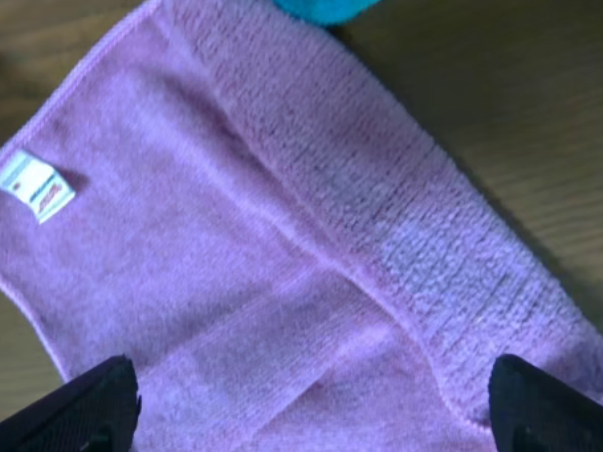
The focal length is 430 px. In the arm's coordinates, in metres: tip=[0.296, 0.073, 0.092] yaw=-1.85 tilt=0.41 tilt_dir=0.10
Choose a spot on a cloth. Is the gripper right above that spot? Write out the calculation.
Cloth: at (277, 253)
Going straight down, the gripper lands at: (342, 303)
Gap right in the image: about -0.030 m
Gap up in the image: about 0.021 m
Image right, in the arm's axes = (cos(yaw), sin(yaw)) = (cos(-1.85), sin(-1.85)) = (-0.276, -0.961)
Image up, in the arm's axes = (-sin(yaw), cos(yaw)) = (0.961, -0.276)
Move = gap right * image right + gap up * image up = -0.030 * (-0.276, -0.961) + 0.021 * (0.961, -0.276) = (0.028, 0.023) m
Goal = tip + move = (0.296, 0.073) + (0.028, 0.023) = (0.324, 0.096) m
Distance to move = sqrt(0.028^2 + 0.023^2) = 0.036 m
Lined up (within 0.02 m)? 0.036 >= 0.02, so no
